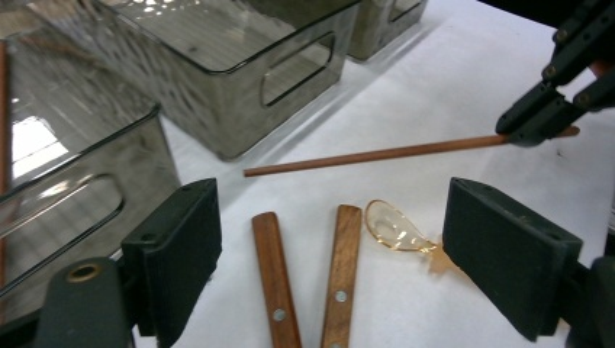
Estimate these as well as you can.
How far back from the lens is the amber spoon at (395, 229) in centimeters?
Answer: About 20.9 cm from the camera.
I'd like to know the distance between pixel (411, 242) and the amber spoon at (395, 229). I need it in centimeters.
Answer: Somewhere around 1.3 cm.
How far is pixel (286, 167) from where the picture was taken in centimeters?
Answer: That's 23.1 cm.
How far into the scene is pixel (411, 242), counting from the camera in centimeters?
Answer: 20.4 cm.
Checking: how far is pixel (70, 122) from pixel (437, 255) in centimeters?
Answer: Somewhere around 27.4 cm.
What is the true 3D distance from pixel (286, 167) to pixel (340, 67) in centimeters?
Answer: 11.5 cm or so.
